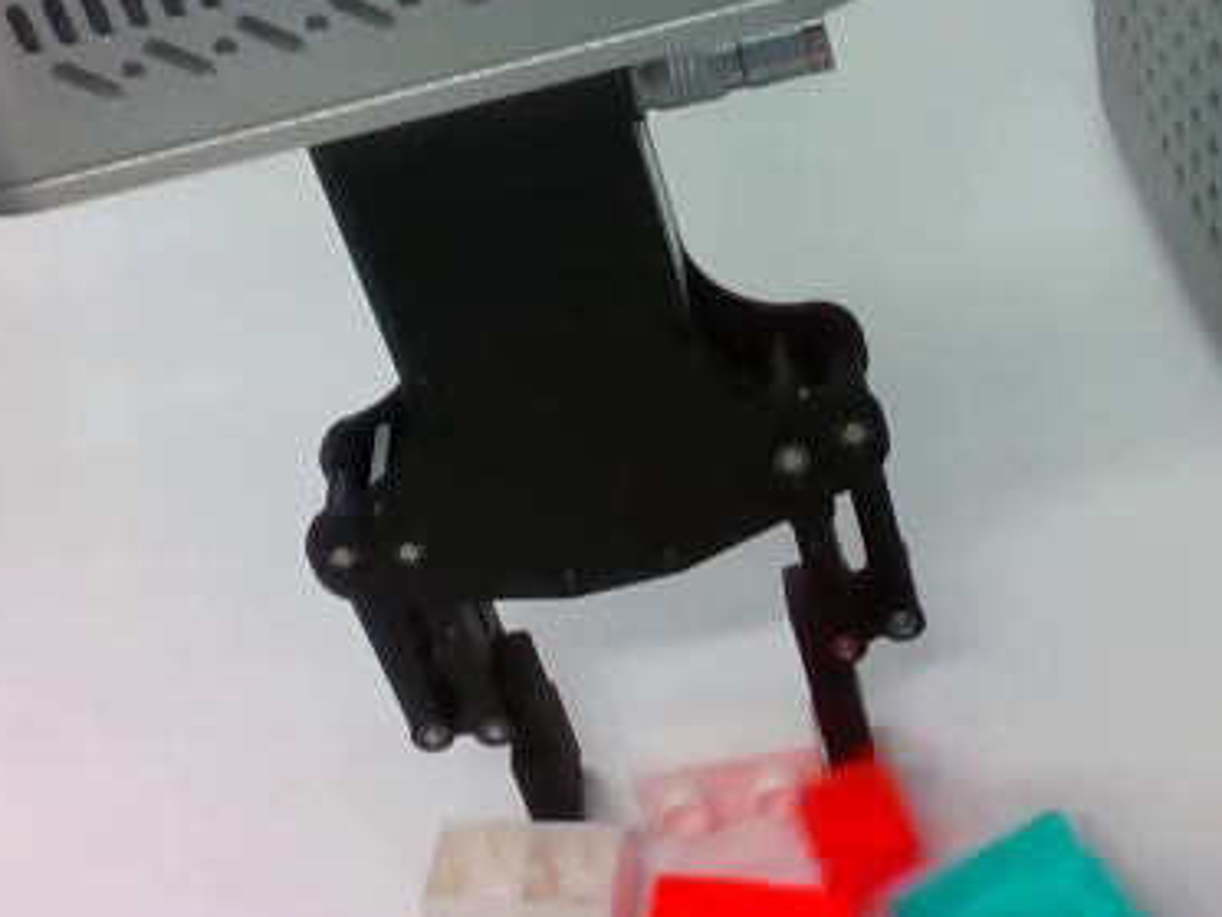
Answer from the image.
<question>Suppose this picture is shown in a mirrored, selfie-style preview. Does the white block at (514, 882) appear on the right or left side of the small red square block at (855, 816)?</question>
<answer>right</answer>
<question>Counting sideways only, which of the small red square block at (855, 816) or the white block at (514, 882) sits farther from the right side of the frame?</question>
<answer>the white block</answer>
